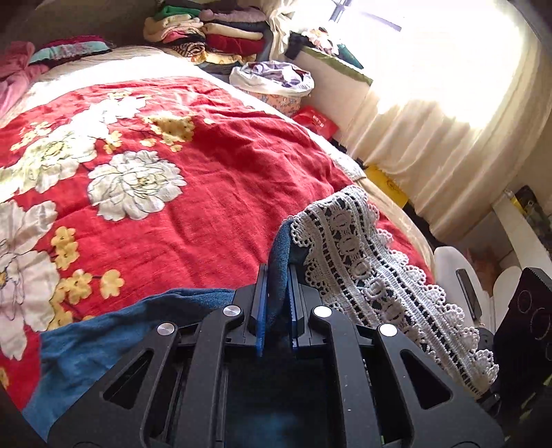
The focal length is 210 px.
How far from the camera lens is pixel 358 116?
4.143 ft

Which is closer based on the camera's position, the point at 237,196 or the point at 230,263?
the point at 230,263

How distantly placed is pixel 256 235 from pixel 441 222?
1443 millimetres

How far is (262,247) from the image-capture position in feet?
0.632

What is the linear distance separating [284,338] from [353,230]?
7.4cm

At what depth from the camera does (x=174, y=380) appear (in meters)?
0.048

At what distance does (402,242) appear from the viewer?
287mm

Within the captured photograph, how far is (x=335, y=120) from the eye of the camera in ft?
4.662

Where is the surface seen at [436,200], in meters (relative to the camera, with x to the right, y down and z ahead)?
(1.052, -0.126, 1.095)

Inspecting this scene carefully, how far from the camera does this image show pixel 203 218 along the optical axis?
19.2 centimetres

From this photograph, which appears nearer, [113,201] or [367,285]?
[367,285]

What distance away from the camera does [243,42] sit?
1.166 meters

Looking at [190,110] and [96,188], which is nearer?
[96,188]

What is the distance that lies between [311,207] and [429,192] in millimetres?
1409

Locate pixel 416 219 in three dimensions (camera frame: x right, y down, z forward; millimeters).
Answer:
(960, -5, 1221)

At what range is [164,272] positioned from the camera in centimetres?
14.4

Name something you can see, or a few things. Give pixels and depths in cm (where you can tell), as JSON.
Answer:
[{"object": "red floral blanket", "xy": [193, 192], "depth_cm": 20.8}, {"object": "bright curtained window", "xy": [448, 103]}, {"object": "wide white lace hem", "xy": [358, 255]}]

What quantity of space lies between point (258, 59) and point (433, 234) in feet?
6.058
